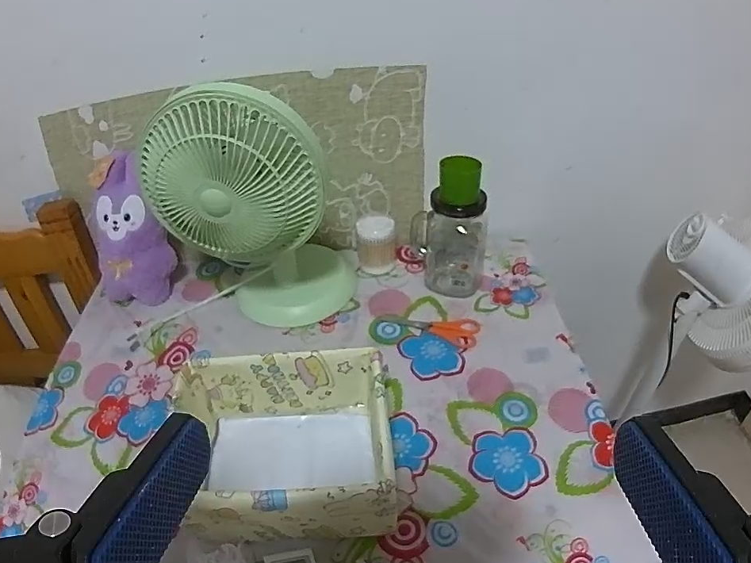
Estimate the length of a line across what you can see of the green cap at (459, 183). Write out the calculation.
Real span ≈ 6.3 cm
Endpoints: (459, 206), (461, 155)
Span in pixels = √((461 − 459)² + (206 − 155)²) = 51 px
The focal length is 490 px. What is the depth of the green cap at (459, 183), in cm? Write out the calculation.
Depth = focal length × real span / span in pixels = 490 × 6.3 / 51 = 60.5 cm
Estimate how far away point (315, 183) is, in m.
0.482
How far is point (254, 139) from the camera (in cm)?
42.9
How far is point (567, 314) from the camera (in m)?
0.931
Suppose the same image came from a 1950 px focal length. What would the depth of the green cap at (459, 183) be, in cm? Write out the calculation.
Depth = focal length × real span / span in pixels = 1950 × 6.3 / 51 = 240.9 cm
